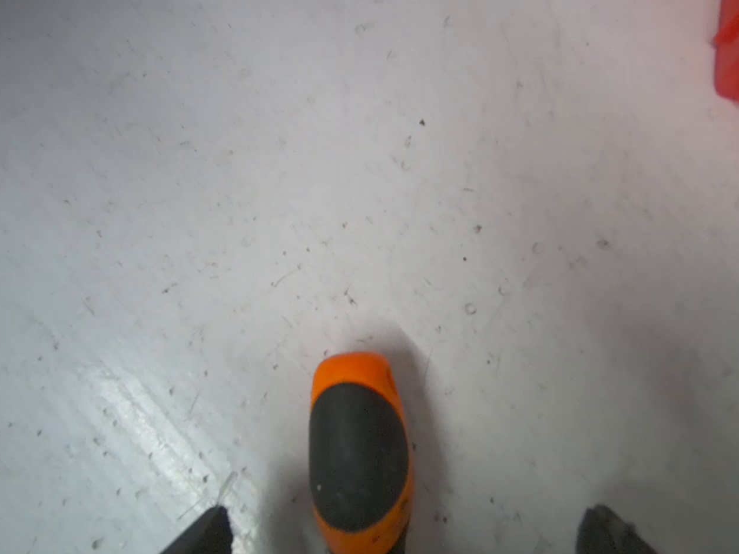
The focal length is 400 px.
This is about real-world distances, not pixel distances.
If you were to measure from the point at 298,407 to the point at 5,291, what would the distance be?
0.313 feet

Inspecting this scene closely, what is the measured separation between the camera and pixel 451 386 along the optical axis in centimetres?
11.5

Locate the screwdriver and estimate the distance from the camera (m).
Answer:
(358, 460), 0.091 m

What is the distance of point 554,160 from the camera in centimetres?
13.1

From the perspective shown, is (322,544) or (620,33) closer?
(322,544)

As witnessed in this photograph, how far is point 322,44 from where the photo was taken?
147 millimetres

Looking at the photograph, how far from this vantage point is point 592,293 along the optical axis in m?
0.119

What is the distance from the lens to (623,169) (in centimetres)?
12.8

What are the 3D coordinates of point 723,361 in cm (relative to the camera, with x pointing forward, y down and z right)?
(11.1, 2.5, 11.0)

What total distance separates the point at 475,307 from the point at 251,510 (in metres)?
0.085

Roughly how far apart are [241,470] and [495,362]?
0.079m

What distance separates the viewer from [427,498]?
4.28 inches

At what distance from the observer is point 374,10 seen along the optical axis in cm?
14.9

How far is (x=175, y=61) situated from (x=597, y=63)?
0.149 meters

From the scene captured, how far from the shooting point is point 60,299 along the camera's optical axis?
0.427ft

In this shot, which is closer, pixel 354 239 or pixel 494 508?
pixel 494 508

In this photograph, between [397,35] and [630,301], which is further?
[397,35]

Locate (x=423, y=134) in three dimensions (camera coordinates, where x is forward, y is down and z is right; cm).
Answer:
(13.6, -4.5, 1.9)
